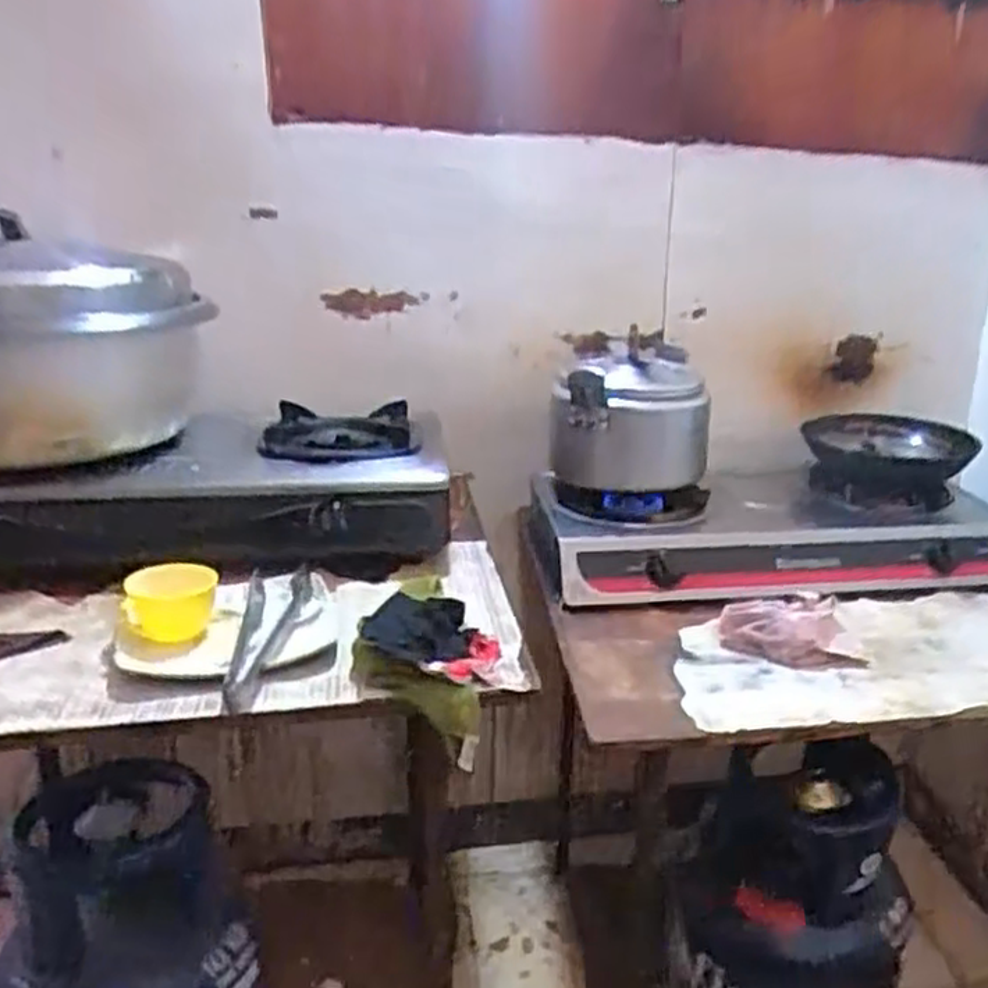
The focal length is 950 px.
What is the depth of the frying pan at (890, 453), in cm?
159.1
